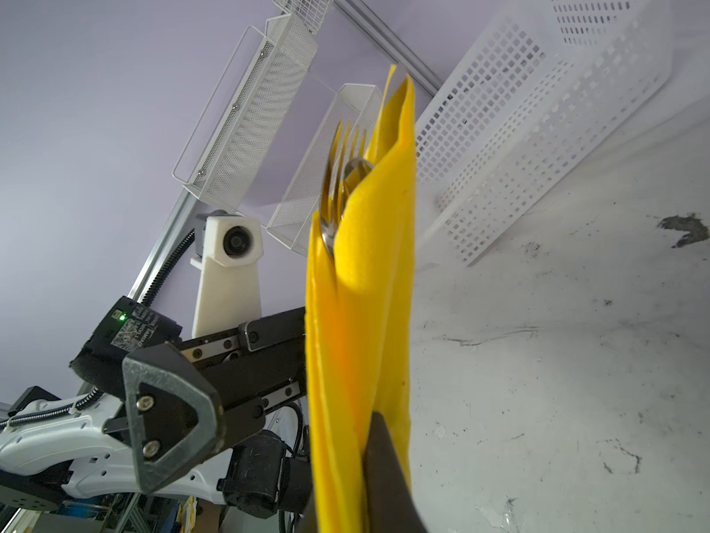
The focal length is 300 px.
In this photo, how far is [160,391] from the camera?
0.522ft

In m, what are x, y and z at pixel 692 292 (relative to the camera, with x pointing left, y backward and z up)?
(-0.239, -0.210, -0.017)

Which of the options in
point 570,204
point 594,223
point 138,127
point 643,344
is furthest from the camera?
point 138,127

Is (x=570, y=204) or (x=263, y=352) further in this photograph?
(x=570, y=204)

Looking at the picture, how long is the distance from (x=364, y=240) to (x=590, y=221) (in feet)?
1.04

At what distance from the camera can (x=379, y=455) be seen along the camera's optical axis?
7.4cm

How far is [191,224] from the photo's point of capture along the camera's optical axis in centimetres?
61.4

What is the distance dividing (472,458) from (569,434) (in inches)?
3.69

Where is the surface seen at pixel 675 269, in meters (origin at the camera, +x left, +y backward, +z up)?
(-0.241, -0.223, -0.002)

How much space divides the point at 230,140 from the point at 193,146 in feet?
0.55

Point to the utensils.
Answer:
[341, 176]

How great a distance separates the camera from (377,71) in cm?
68.6

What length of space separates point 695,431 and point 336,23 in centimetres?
78.7

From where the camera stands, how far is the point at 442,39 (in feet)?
1.97

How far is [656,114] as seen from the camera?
10.99 inches

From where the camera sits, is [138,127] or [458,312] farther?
[138,127]

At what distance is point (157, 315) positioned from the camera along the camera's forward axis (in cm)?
25.3

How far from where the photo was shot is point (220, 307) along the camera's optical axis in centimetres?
21.2
